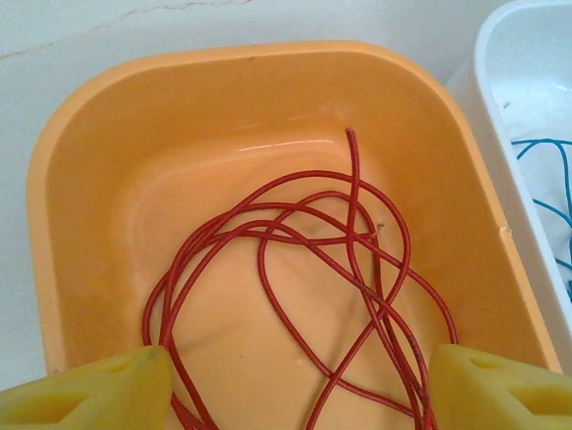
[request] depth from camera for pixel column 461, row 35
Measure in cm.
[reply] 25.7
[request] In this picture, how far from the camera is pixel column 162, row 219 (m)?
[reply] 0.181
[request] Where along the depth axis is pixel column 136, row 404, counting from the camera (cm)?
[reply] 7.6
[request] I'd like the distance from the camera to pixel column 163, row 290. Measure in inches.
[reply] 6.8
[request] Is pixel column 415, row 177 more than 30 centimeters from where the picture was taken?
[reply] No.
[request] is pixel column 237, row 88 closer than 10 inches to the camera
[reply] Yes.
